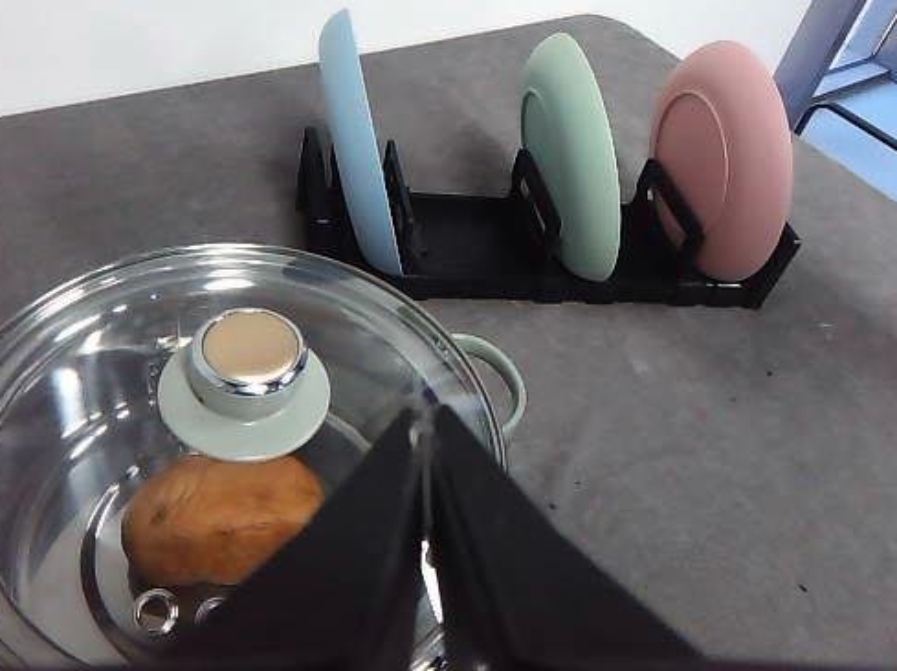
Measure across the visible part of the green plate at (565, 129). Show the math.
Actual span: about 19.2 cm
Edge pixels: (540, 44), (608, 278)
Span in the image = sqrt((608 - 540)^2 + (278 - 44)^2) = 244 px
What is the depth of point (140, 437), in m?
0.455
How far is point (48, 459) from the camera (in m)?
0.402
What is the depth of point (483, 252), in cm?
71.5
